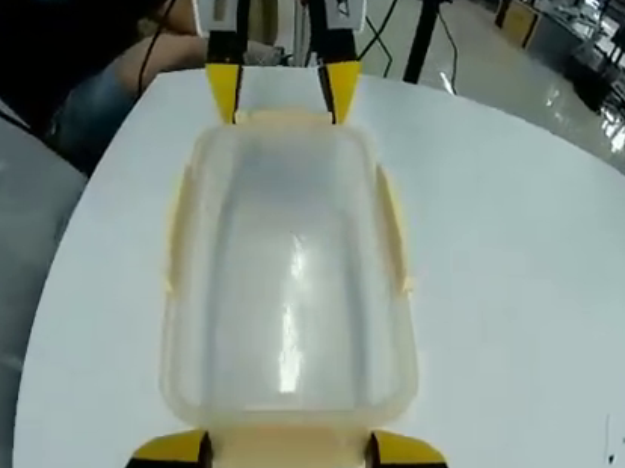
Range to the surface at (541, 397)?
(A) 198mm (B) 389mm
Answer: A
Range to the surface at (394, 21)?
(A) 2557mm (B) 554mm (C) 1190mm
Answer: A
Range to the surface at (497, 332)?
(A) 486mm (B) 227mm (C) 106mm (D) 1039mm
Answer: B
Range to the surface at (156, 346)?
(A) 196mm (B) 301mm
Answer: A
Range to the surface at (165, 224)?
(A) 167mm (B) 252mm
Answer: B
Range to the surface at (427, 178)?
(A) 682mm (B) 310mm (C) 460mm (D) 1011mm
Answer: B
